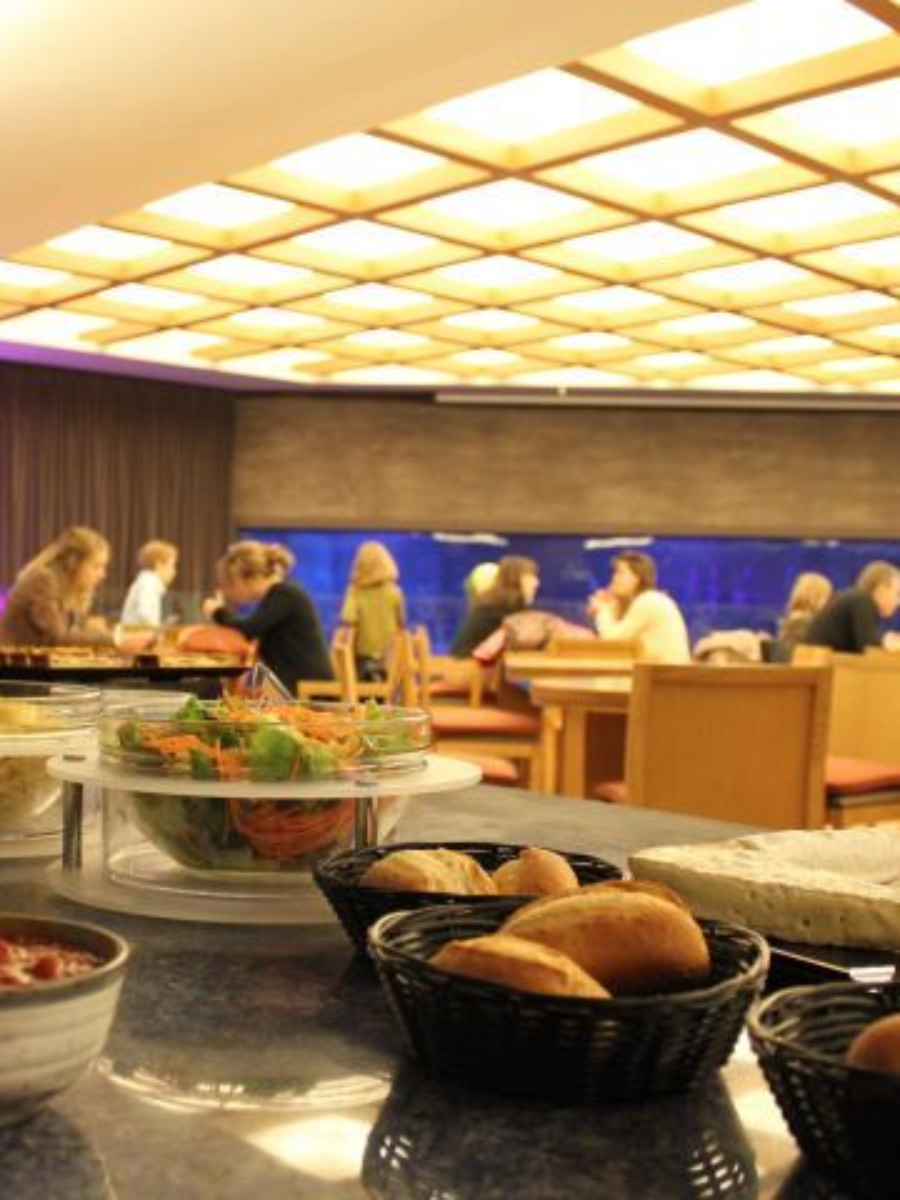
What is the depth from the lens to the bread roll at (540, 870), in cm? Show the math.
Edge pixels: (491, 876), (577, 876)
True span across the view ~ 5.7 cm
Span in the image = 577 - 491 = 86 px
Focal length ~ 1540 px
Distance from the camera = focal length * true span / span in the image = 1540 * 5.7 / 86 = 102.1 cm
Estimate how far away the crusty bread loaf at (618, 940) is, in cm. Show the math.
Edge pixels: (499, 931), (703, 931)
True span across the view ~ 10.7 cm
Span in the image = 703 - 499 = 204 px
Distance from the camera = focal length * true span / span in the image = 1540 * 10.7 / 204 = 80.8 cm
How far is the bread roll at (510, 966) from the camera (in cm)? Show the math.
Edge pixels: (435, 953), (610, 996)
True span across the view ~ 9.0 cm
Span in the image = sqrt((610 - 435)**2 + (996 - 953)**2) = 180 px
Distance from the camera = focal length * true span / span in the image = 1540 * 9.0 / 180 = 77.0 cm
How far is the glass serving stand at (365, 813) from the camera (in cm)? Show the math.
Edge pixels: (55, 778), (482, 775)
True span across the view ~ 34.3 cm
Span in the image = sqrt((482 - 55)**2 + (778 - 775)**2) = 427 px
Distance from the camera = focal length * true span / span in the image = 1540 * 34.3 / 427 = 123.7 cm
